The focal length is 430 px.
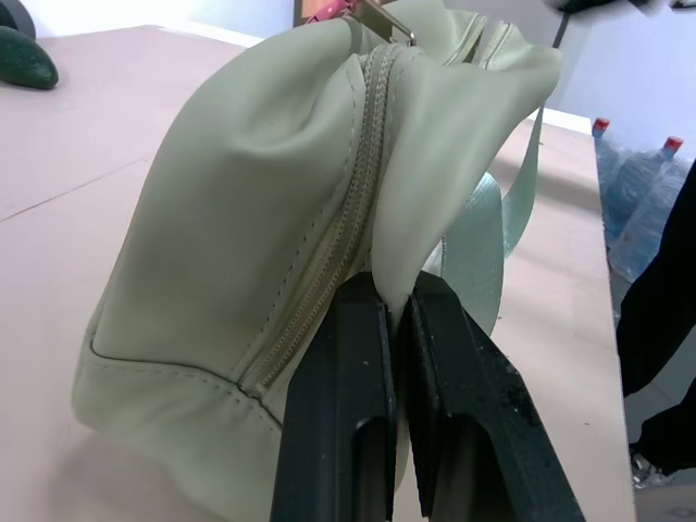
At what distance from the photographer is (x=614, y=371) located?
23.5cm

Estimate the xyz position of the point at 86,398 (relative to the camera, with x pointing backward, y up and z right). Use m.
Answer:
(-0.112, -0.036, -0.070)

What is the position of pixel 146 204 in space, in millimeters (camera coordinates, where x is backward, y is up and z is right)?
(-87, 12, -42)

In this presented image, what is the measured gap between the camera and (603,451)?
19.2 cm

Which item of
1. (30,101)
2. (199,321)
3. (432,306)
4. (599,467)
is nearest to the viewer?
(432,306)

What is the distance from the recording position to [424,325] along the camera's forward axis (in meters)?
0.069

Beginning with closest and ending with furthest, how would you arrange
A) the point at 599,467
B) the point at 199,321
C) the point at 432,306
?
the point at 432,306 < the point at 199,321 < the point at 599,467

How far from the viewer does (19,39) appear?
431mm

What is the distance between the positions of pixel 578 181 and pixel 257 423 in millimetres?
457

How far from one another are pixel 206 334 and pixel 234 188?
0.121ft

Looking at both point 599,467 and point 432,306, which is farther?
point 599,467

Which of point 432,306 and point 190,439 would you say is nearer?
point 432,306

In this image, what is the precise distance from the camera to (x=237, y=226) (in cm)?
8.8

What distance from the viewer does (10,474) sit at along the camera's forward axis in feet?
0.486

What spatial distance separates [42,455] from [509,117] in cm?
19.0

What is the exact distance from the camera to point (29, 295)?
0.217 metres

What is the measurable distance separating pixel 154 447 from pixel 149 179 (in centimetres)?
7.3

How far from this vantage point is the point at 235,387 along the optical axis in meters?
0.104

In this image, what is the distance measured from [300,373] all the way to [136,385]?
0.065 meters

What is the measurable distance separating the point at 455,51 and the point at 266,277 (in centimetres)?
9.1

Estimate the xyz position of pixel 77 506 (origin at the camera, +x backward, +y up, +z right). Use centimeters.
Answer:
(-14.2, -8.3, -9.2)

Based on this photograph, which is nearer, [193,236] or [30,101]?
[193,236]

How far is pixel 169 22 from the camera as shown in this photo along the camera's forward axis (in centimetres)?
77.4
